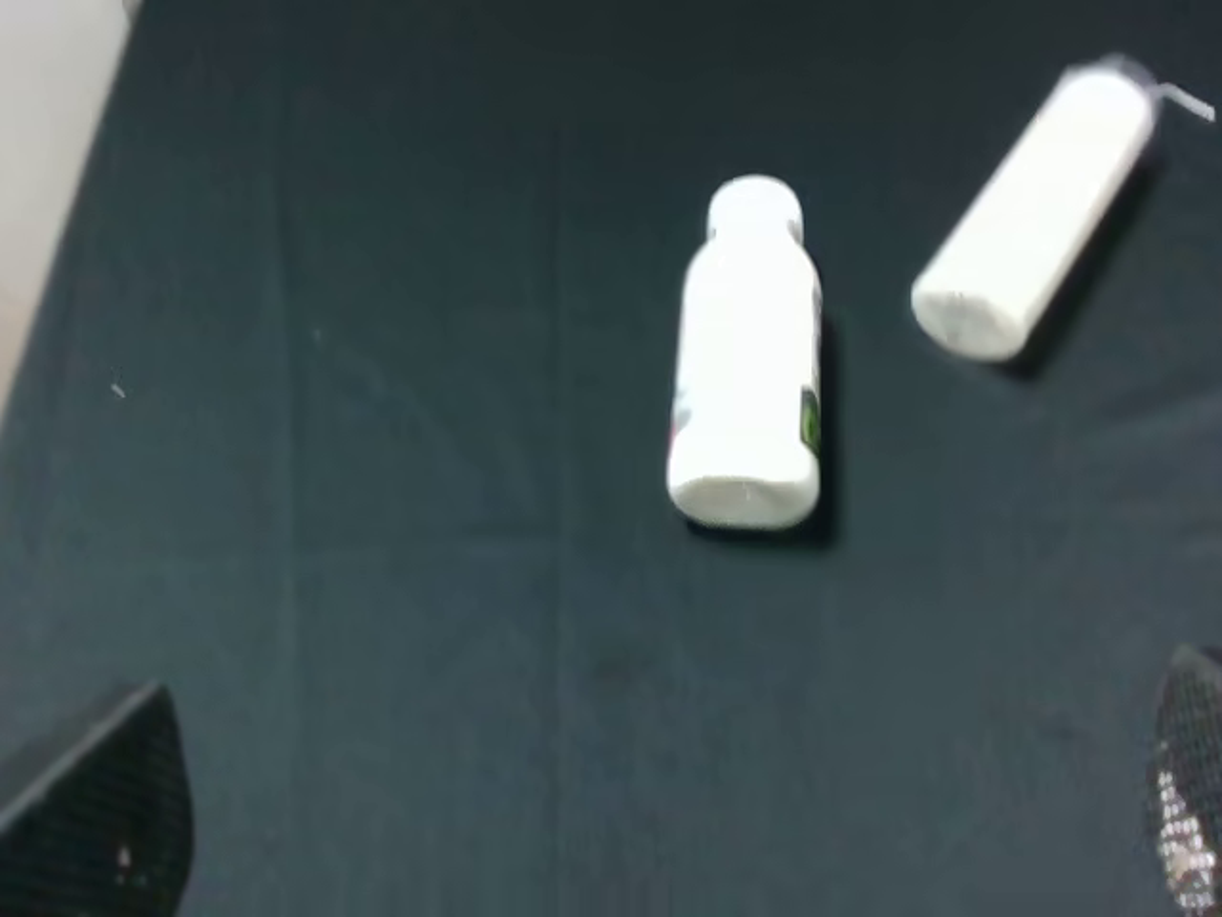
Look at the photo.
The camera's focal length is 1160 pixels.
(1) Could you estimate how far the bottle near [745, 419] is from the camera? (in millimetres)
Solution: ~432 mm
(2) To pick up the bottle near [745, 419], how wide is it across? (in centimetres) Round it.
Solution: ~5 cm
